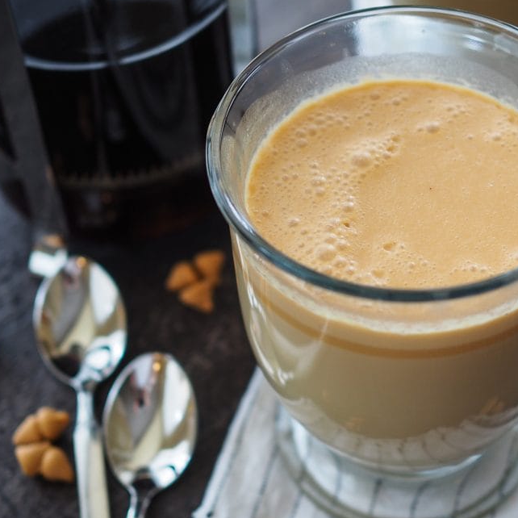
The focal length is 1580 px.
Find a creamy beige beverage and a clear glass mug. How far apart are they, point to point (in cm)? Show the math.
Creamy beige beverage: at (405, 237), depth ≈ 35.9 cm
Clear glass mug: at (453, 334), depth ≈ 33.8 cm
Difference across the image ≈ 2.4 cm
Depth difference = 35.9 - 33.8 = 2.1 cm
Distance = sqrt(difference across the image^2 + depth difference^2) = sqrt(2.4^2 + 2.1^2) = 3.2 cm
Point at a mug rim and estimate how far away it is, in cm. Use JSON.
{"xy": [406, 293], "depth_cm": 32.0}
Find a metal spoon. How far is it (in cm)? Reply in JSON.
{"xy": [82, 365], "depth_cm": 42.6}
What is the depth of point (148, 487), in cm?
40.1
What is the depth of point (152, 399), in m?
0.416
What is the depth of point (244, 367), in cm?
43.3
